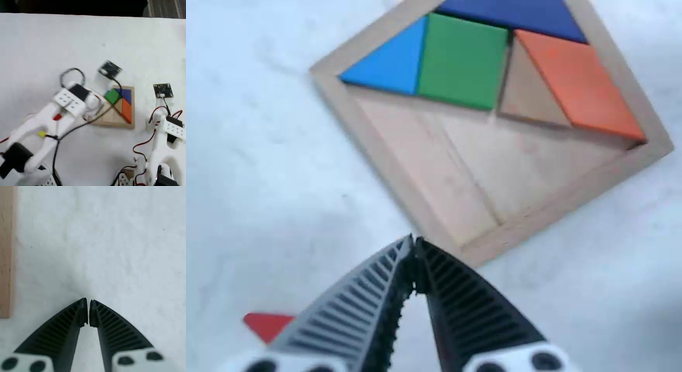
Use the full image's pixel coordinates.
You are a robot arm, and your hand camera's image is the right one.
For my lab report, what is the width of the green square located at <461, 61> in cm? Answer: 3.6
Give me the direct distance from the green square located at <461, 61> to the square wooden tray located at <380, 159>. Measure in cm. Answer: 5.7
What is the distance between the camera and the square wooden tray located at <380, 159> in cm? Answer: 16.4
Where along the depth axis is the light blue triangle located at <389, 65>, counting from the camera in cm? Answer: 15.6
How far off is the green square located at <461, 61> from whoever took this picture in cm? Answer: 15.5
